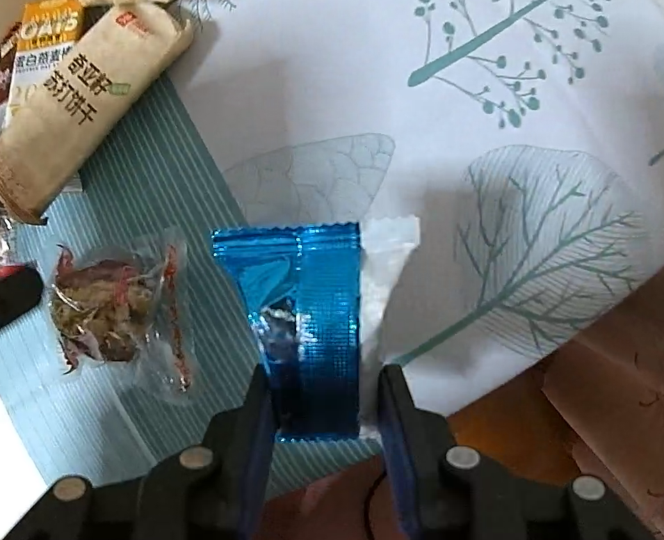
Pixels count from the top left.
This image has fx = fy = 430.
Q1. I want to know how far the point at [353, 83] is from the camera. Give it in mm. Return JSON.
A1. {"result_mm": 169}

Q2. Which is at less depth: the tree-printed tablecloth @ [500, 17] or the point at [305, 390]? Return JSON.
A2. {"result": "point at [305, 390]"}

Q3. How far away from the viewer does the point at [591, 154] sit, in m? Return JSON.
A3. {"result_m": 0.152}

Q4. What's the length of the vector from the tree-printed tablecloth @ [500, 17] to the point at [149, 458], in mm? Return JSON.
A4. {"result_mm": 281}

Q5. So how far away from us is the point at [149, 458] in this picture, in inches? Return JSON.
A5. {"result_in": 7.9}

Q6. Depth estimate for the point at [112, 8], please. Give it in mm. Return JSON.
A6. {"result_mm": 169}

